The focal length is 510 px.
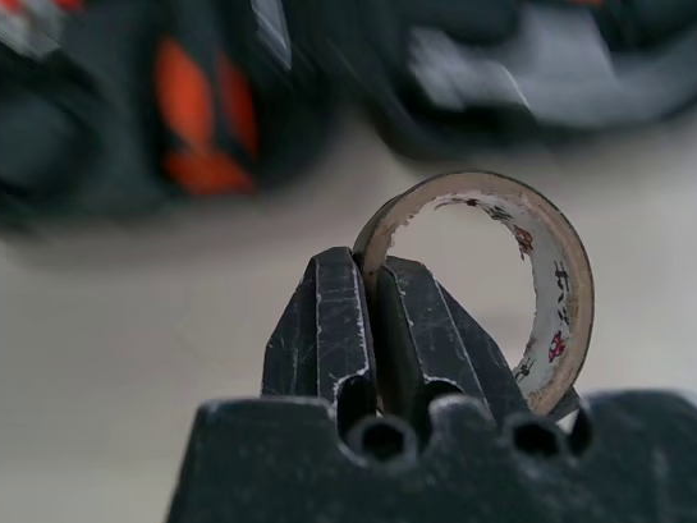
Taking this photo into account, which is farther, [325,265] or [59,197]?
[59,197]

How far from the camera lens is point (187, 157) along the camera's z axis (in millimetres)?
164

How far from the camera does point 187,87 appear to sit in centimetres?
17.0

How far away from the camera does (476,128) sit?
17.4 cm

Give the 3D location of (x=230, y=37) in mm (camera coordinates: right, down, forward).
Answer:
(-42, -80, 177)

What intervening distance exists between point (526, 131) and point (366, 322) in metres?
0.128

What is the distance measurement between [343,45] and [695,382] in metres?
0.163

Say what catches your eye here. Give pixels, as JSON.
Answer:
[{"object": "tape roll", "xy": [504, 285]}]

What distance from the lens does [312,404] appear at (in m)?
0.060

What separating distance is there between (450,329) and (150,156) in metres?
0.130

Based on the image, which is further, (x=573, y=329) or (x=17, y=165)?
(x=17, y=165)

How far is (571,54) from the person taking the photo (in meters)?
0.180

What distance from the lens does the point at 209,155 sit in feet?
0.538

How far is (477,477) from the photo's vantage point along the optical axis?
52 millimetres

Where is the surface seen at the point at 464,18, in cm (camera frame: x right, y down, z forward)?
(4.2, -8.7, 18.1)

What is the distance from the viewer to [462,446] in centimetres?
5.6

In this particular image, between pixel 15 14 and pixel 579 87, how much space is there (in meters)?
0.202

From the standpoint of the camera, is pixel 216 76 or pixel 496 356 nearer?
pixel 496 356
